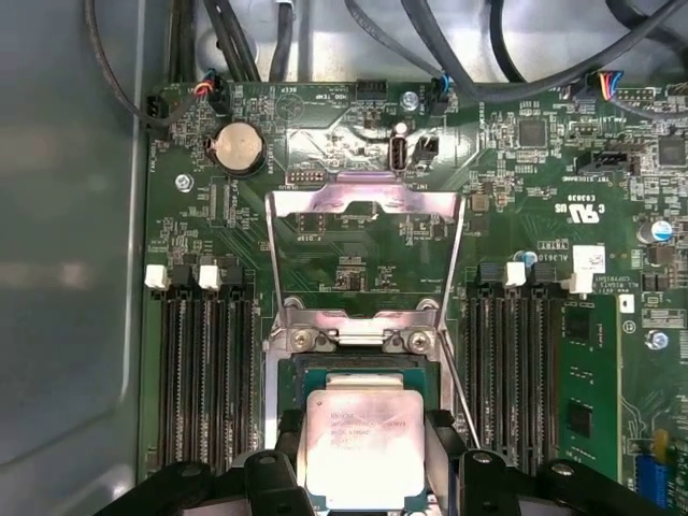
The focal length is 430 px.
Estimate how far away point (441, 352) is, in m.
0.171
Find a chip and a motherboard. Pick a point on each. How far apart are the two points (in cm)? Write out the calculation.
Chip: pixel (531, 129), depth: about 17.8 cm
Motherboard: pixel (564, 321), depth: about 16.2 cm
Difference in the image plane: about 7.9 cm
Depth difference = 17.8 - 16.2 = 1.6 cm
Total distance = sqrt(difference in the image plane^2 + depth difference^2) = sqrt(7.9^2 + 1.6^2) = 8.1 cm
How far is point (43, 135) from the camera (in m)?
0.122
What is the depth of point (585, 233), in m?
0.175
